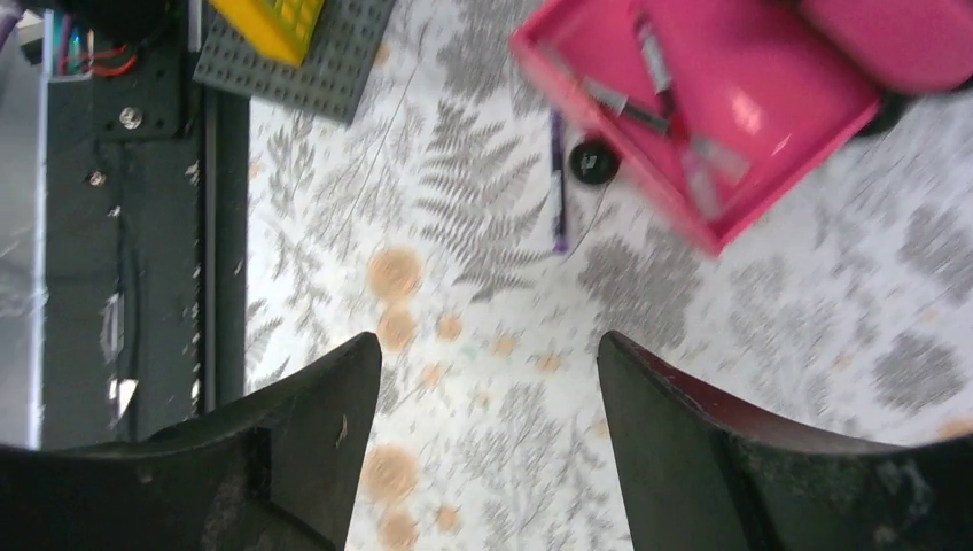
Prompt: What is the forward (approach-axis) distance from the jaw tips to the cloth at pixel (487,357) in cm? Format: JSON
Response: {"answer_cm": 11.0}

